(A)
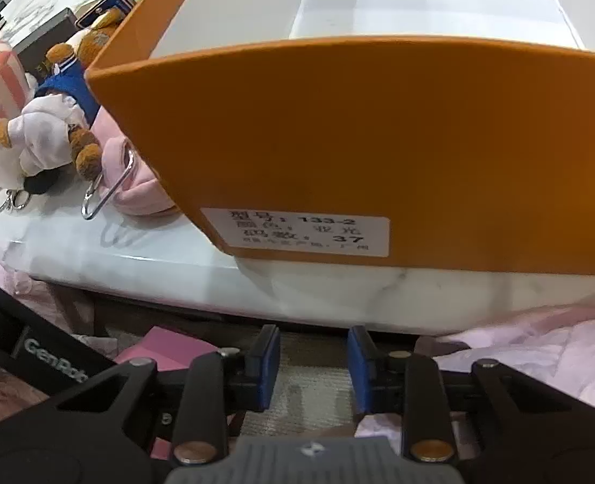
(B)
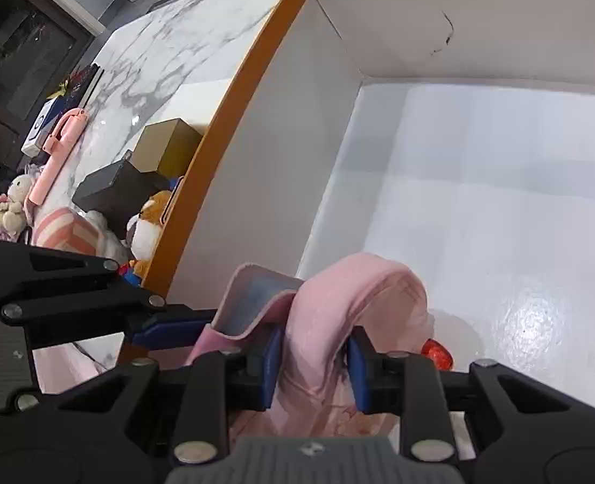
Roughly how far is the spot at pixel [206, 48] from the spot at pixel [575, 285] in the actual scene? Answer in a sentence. I'd say 0.502 metres.
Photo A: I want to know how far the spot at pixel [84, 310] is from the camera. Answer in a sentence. Its depth is about 0.244 metres.
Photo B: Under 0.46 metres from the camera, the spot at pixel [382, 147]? Yes
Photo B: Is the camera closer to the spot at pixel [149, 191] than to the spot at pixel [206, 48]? Yes
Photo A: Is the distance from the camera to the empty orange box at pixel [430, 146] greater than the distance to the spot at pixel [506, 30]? No
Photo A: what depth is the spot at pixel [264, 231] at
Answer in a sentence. The camera is 0.159 metres from the spot at pixel [264, 231].
